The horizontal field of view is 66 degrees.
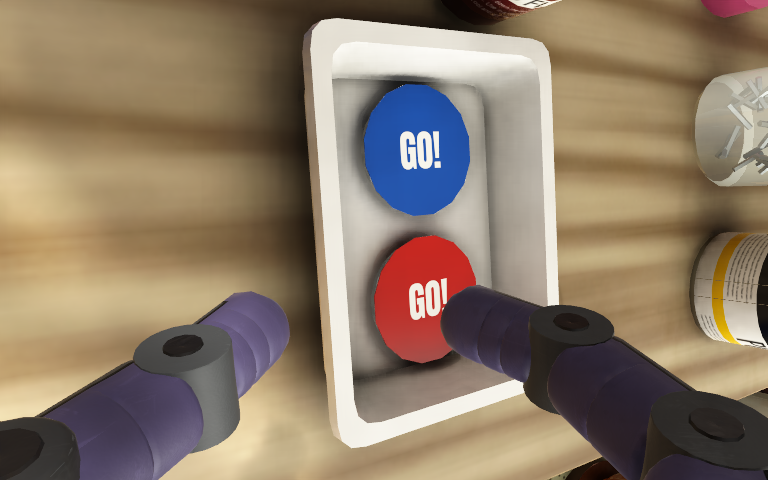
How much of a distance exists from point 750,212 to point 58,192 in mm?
475

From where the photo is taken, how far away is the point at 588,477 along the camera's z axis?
1821mm

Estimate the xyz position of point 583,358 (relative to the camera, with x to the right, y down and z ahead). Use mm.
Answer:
(36, 21, 106)

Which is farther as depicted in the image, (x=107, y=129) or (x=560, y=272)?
(x=560, y=272)

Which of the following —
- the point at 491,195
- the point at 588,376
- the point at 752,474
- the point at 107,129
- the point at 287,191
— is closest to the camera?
the point at 752,474

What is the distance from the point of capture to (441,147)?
282 millimetres

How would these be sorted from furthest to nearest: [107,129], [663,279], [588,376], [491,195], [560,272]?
[663,279] → [560,272] → [491,195] → [107,129] → [588,376]

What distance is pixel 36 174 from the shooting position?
0.204 m

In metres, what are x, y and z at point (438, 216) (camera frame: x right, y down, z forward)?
(0.027, -0.012, 0.294)

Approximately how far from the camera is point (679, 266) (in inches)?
16.35

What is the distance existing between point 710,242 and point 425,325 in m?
0.261

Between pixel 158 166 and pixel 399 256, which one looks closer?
pixel 158 166

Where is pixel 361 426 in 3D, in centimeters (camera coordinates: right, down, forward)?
(-0.9, 7.5, 23.9)

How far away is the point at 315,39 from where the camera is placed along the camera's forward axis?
0.220 metres

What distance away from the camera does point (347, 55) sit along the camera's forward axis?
0.239m

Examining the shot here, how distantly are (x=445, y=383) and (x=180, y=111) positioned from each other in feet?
0.540

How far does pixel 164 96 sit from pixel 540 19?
0.693ft

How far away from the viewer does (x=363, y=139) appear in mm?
265

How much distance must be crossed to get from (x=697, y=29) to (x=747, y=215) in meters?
0.151

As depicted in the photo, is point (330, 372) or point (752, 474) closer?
point (752, 474)

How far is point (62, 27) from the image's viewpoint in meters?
0.206

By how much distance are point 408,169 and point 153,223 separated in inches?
4.41

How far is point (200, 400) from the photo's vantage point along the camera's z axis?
0.342ft
